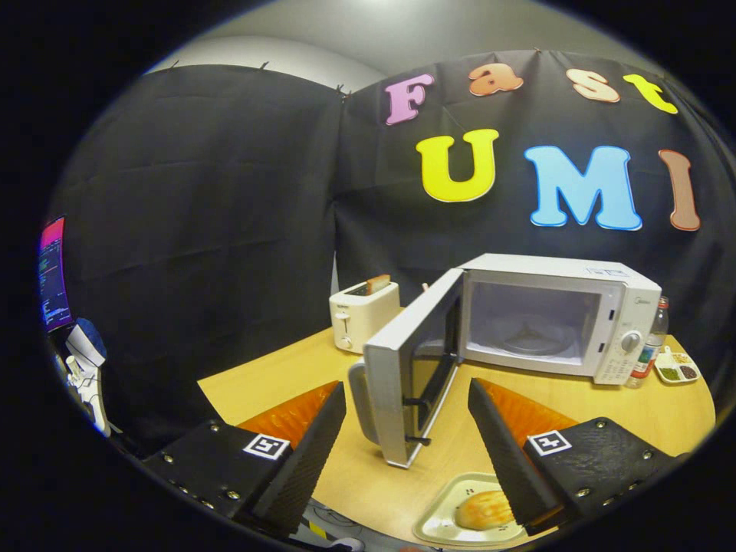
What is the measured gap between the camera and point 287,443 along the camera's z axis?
6.9cm

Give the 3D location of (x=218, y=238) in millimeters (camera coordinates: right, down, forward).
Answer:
(-537, -157, 774)

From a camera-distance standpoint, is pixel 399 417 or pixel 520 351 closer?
pixel 399 417

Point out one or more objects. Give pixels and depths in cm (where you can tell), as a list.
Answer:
- bottle (655, 337)
- white toaster (361, 314): 58.7 cm
- bread roll (484, 510)
- pale tray (446, 521)
- monitor (54, 272)
- wooden table (645, 418)

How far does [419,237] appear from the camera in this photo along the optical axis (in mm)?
907

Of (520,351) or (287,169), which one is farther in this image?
(287,169)

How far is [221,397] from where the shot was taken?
0.436 metres

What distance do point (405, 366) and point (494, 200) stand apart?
736 mm

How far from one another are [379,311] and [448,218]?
457 millimetres

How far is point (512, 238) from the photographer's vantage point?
2.250ft

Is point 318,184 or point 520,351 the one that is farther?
point 318,184

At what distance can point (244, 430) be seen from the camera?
0.240 feet

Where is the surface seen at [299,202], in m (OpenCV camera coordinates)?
(-0.292, -0.345, 0.978)

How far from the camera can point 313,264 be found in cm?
106.9

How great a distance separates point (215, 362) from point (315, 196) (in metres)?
0.868

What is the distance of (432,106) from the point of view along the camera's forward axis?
2.555 feet

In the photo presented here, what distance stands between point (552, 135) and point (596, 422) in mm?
878

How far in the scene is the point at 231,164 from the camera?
0.748 metres
